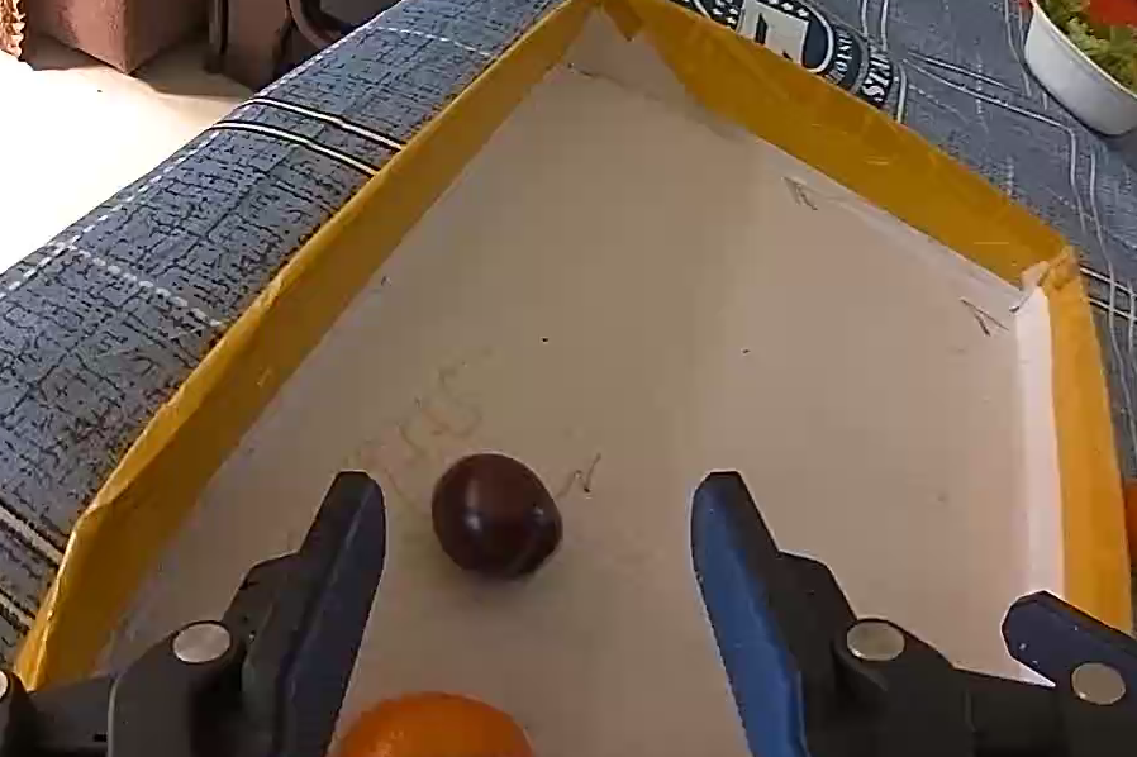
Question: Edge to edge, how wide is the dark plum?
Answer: 2.8 cm

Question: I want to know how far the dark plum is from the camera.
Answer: 15.3 cm

